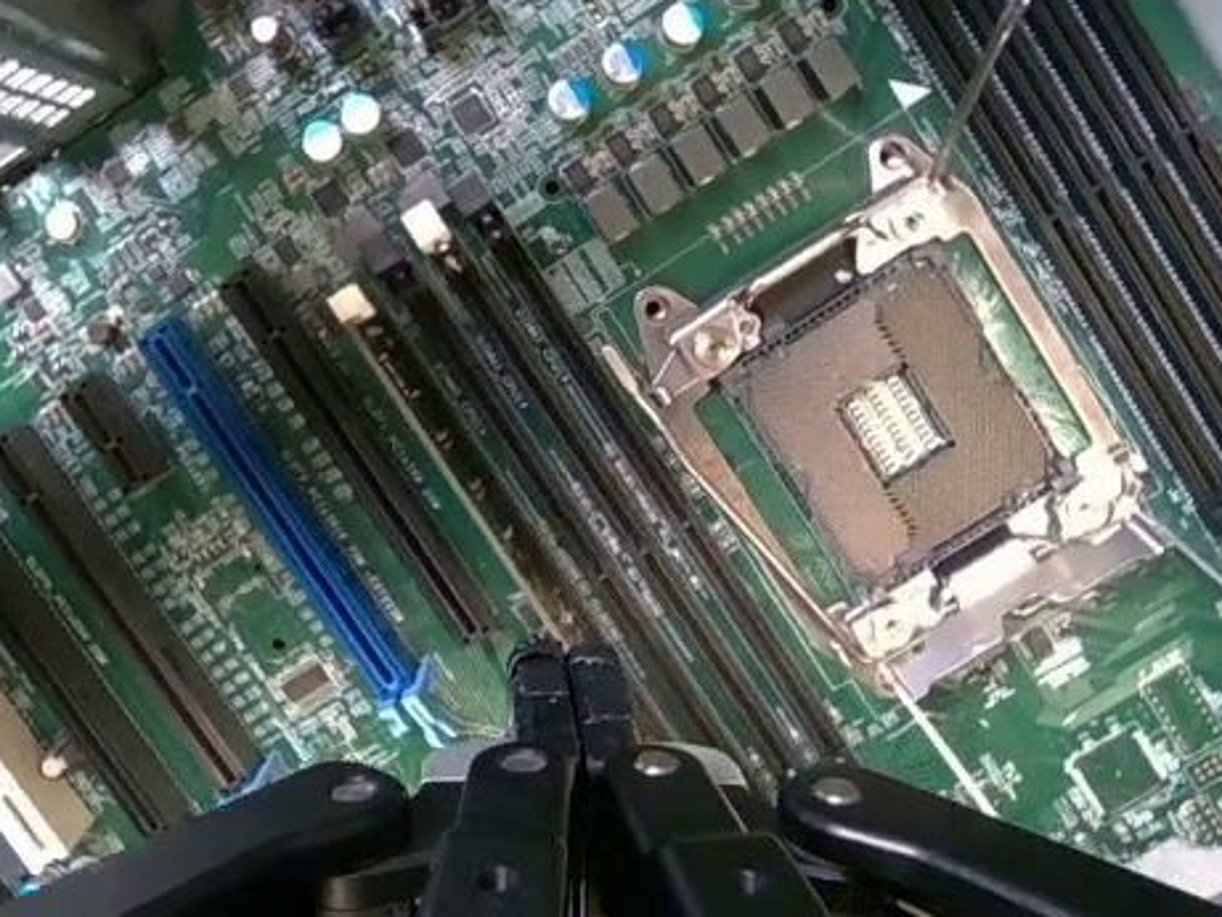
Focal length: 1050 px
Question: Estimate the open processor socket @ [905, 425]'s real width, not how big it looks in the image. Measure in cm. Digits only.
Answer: 7.6

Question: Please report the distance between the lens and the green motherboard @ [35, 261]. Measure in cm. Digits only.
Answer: 22.0

